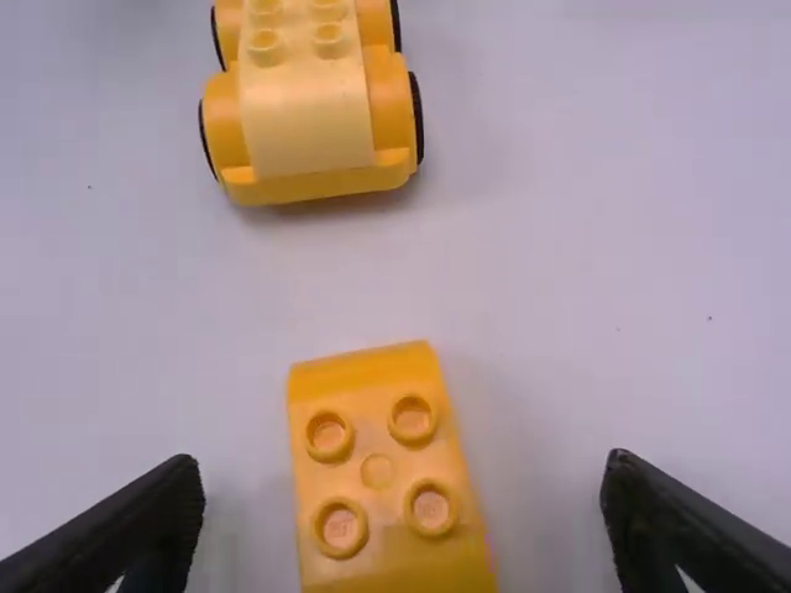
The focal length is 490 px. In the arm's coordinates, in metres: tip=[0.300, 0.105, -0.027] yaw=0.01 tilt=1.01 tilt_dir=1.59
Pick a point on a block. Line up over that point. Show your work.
Block: at (386, 475)
Where the gripper would land: (400, 479)
Gap right in the picture ~ -0.003 m
Gap up in the picture ~ -0.002 m
Picture right, in the arm's axes = (cos(yaw), sin(yaw)) = (cos(0.01), sin(0.01)) = (1.000, 0.010)
Picture up, in the arm's axes = (-sin(yaw), cos(yaw)) = (-0.010, 1.000)
Move = gap right * picture right + gap up * picture up = -0.003 * (1.000, 0.010) + (-0.002) * (-0.010, 1.000) = (-0.003, -0.002) m
Target = tip + move = (0.300, 0.105) + (-0.003, -0.002) = (0.297, 0.103) m
Length of the move = sqrt((-0.003)**2 + (-0.002)**2) = 0.004 m
Lined up before the move (within 0.02 m)? 0.004 < 0.02, so yes
